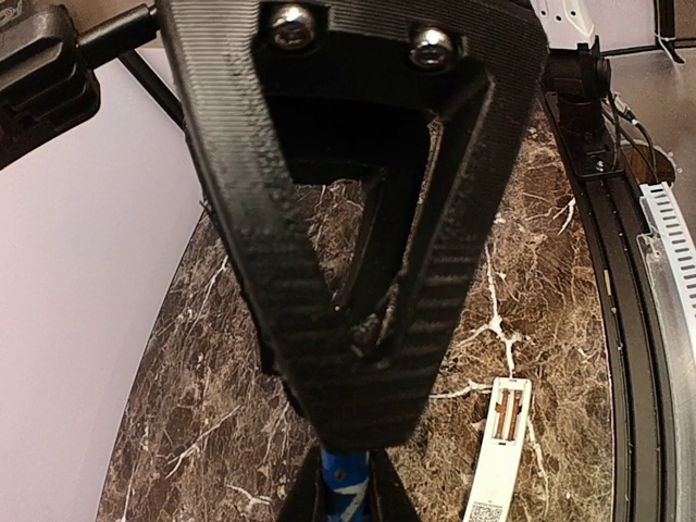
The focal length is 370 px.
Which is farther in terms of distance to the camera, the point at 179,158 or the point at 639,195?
the point at 179,158

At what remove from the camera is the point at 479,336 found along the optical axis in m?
0.356

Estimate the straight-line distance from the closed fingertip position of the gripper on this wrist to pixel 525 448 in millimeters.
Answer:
265

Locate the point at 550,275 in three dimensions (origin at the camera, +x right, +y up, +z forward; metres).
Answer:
(0.223, -0.014, 0.349)

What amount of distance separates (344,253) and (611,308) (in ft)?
1.125

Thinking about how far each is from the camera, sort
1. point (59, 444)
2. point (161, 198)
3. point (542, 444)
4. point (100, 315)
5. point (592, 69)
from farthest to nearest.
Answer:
point (161, 198) > point (100, 315) > point (59, 444) > point (592, 69) > point (542, 444)

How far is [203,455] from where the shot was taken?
428 millimetres

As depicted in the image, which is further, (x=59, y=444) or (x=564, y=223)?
(x=59, y=444)

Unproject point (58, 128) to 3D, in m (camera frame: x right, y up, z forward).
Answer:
(-0.079, 0.037, 0.079)

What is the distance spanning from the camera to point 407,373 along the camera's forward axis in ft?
0.189

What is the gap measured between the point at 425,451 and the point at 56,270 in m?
0.626

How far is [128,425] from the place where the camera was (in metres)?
0.528

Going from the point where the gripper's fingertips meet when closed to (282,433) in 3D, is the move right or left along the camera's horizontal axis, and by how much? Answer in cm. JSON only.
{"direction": "left", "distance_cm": 6.8}

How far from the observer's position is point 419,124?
97 millimetres

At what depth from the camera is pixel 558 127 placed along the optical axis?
440mm

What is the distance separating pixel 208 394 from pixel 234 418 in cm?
6.8

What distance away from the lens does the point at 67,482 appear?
1.452 feet

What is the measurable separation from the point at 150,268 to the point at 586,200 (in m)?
0.755

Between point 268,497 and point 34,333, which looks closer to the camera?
point 268,497

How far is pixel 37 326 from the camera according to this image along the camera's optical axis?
18.54 inches

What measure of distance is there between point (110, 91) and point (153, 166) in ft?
0.653

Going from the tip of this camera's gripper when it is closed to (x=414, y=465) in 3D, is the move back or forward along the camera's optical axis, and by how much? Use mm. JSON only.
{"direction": "forward", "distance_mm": 218}

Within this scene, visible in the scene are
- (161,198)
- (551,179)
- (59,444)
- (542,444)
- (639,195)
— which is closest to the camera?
(542,444)

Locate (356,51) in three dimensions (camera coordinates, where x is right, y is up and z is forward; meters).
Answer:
(0.003, 0.033, 0.052)

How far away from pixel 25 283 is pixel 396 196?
0.648 meters

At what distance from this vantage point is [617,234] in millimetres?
329

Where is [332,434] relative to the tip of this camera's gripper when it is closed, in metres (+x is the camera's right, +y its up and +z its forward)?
(-0.004, 0.027, -0.037)
